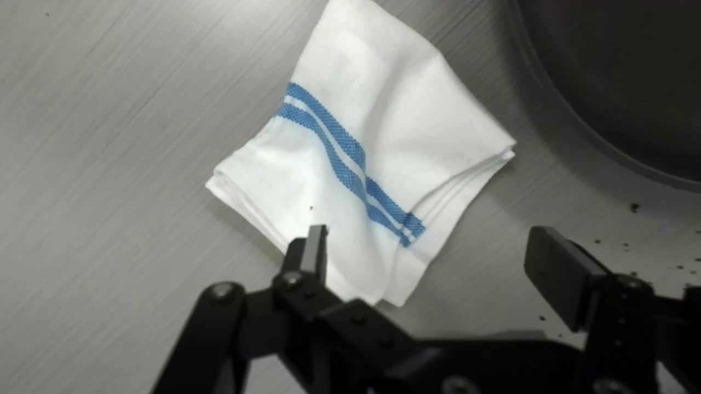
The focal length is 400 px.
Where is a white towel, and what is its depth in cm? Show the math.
Location: (380, 148)
Opposite edges: (285, 96), (456, 222)
Size in the image = √((456 - 285)² + (222 - 96)²) = 212 px
Real size ≈ 14.4 cm
Distance = focal length · real size / size in the image = 400 · 14.4 / 212 = 27.2 cm
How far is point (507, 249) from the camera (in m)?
0.29
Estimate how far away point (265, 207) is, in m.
0.27
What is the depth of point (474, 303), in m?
0.31
